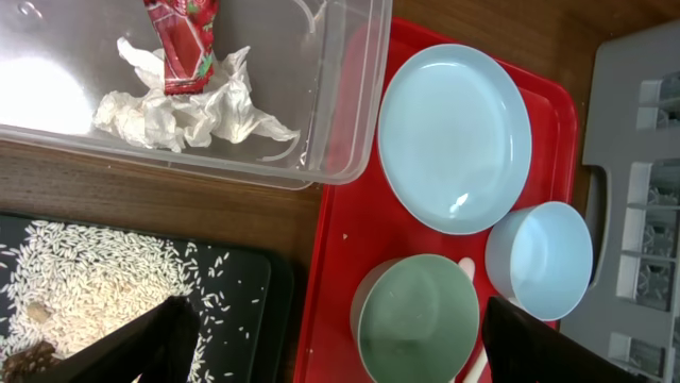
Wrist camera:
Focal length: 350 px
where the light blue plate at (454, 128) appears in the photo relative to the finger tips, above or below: above
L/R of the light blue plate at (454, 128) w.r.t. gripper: right
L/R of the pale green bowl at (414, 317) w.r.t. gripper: right
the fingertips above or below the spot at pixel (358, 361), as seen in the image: above
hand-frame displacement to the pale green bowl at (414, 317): 72 mm right, then 183 mm down, then 176 mm forward
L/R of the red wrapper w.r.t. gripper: left
